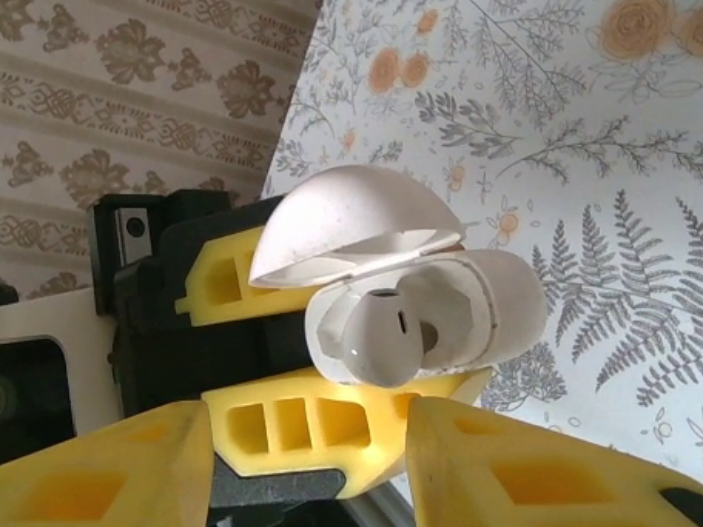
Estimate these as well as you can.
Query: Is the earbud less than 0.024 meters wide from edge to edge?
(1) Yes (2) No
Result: 1
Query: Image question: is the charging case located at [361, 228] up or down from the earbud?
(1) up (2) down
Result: 1
